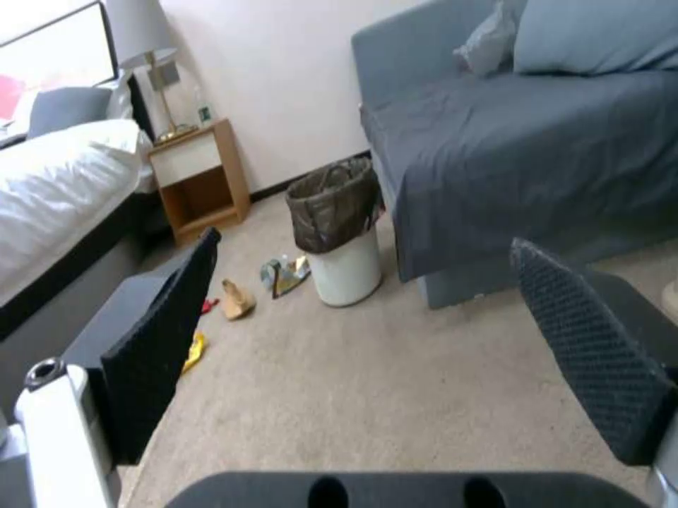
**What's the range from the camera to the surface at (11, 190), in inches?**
42.7

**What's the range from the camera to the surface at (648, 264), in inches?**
28.5

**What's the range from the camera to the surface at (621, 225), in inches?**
29.4

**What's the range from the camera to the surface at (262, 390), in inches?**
31.9

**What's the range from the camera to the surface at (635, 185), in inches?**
27.7

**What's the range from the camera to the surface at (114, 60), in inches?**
73.5

